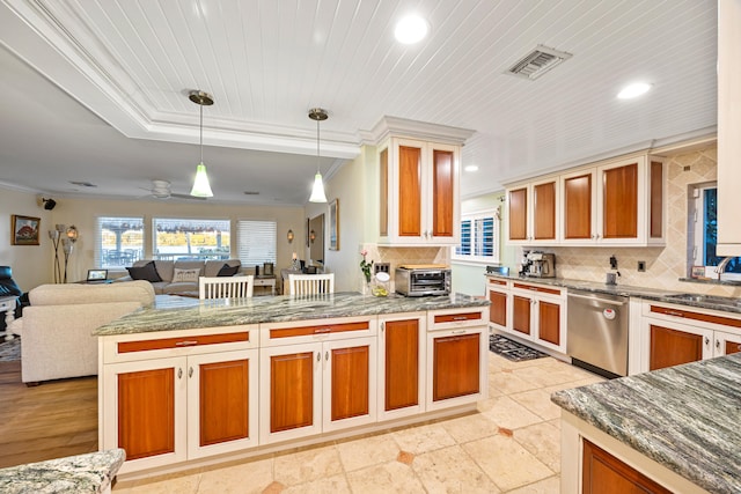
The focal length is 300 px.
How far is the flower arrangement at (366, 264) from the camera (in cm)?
289.2
